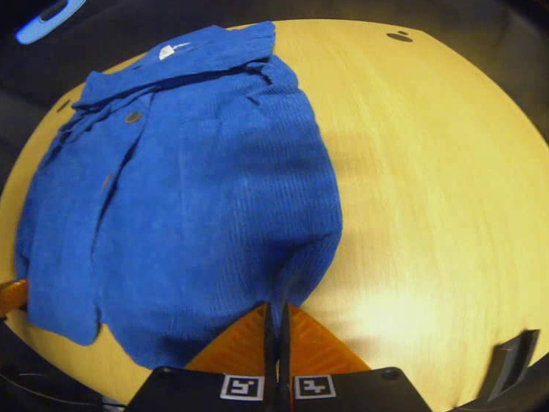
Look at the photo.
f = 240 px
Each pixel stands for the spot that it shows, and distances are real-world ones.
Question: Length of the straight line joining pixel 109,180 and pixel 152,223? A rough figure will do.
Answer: Around 8 cm.

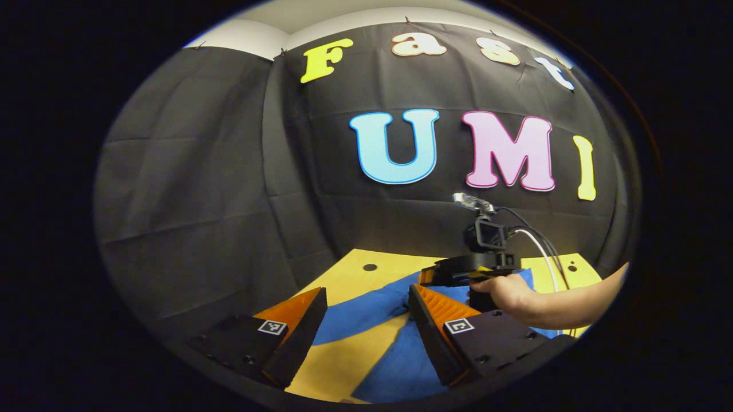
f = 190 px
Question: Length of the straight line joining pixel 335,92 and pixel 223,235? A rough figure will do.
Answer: Around 80 cm.

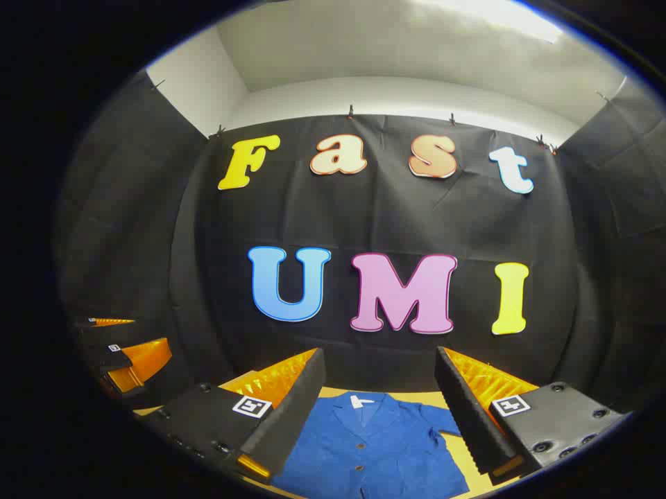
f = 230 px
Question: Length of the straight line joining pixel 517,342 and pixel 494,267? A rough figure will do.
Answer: Around 38 cm.

